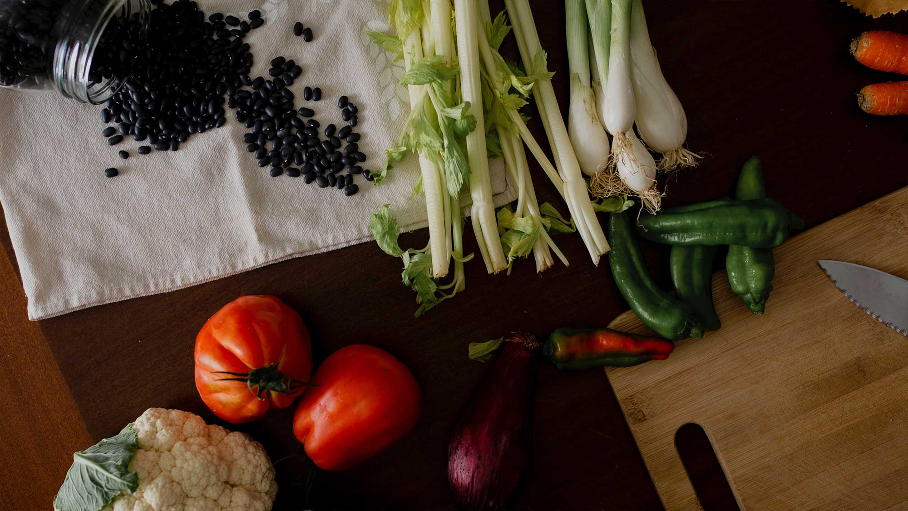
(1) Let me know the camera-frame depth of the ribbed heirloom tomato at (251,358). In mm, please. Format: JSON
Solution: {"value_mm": 416}
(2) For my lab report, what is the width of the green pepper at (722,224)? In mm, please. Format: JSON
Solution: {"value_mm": 30}
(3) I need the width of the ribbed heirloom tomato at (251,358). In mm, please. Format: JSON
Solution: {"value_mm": 85}
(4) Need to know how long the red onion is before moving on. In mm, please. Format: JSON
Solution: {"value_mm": 126}
